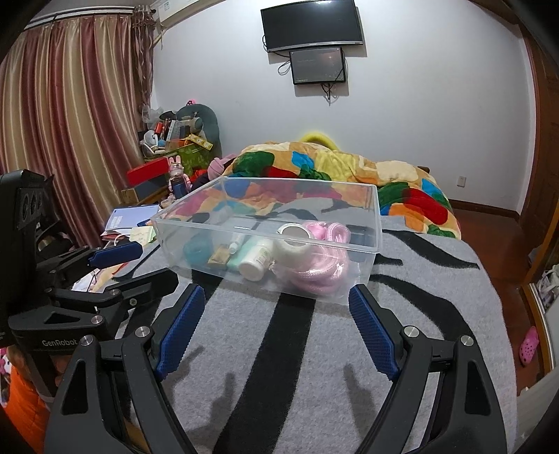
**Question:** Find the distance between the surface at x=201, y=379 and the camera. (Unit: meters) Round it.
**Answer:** about 0.14 m

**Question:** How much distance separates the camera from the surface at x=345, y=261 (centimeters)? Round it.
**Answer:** about 17 cm

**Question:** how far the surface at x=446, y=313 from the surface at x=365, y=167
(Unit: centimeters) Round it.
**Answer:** about 73 cm

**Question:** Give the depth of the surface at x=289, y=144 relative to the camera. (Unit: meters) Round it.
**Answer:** about 0.87 m

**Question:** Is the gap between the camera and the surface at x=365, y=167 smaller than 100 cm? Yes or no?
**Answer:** yes

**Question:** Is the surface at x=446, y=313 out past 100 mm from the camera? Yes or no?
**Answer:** yes

